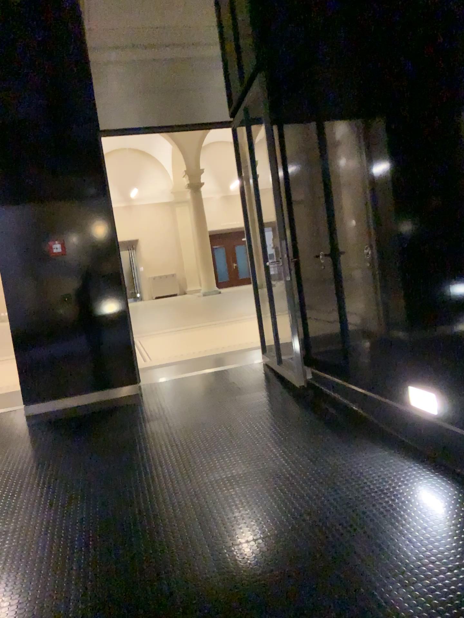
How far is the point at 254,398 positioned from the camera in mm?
4344

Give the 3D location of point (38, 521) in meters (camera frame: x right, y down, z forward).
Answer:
(-1.03, 1.18, 2.76)

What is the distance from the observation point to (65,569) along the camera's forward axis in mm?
2289

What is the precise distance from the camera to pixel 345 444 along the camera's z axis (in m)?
3.26

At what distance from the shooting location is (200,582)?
208 centimetres

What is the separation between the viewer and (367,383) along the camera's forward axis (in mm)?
3633

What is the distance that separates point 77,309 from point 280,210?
2.12 meters

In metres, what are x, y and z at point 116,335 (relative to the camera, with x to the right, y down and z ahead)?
(-1.09, 0.32, 4.90)

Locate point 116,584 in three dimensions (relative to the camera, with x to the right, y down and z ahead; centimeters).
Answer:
(-48, 117, 213)

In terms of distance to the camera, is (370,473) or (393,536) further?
(370,473)

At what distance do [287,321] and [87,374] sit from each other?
1.96 meters

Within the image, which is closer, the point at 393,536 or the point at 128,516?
the point at 393,536

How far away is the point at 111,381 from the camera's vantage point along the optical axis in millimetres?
4816

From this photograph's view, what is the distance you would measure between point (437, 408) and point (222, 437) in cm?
144

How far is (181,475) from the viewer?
120 inches

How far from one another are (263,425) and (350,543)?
1.50m

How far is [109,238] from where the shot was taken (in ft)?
15.7

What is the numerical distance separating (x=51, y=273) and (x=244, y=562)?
3.28 meters

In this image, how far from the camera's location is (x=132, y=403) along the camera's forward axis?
4.41 m

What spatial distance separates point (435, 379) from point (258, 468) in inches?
44.4
